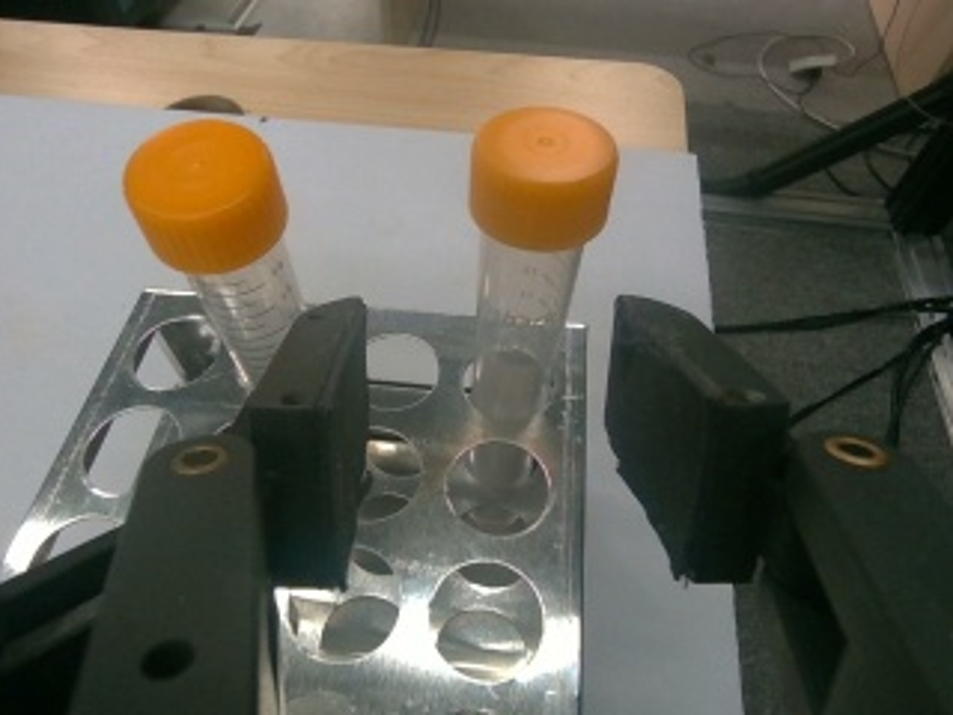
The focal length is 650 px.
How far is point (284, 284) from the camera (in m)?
0.098
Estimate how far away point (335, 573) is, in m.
0.081
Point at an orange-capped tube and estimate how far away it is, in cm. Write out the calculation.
Position in the image: (204, 195)
Edge pixels: (165, 132), (290, 320)
Apparent size = √((290 - 165)² + (320 - 132)²) = 226 px
Actual size ≈ 3.2 cm
Distance = focal length × actual size / apparent size = 650 × 3.2 / 226 = 9.2 cm
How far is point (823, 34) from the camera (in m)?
1.630
